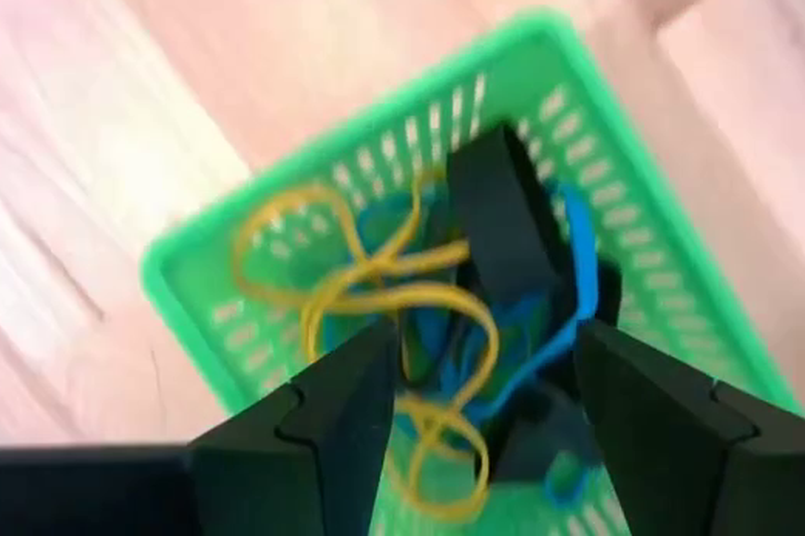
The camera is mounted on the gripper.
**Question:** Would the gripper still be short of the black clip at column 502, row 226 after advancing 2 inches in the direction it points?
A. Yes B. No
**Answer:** B

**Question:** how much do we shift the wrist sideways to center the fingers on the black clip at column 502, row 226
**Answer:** 0.2 inches to the right.

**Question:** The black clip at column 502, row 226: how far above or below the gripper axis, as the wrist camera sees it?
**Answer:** 0.7 inches up.

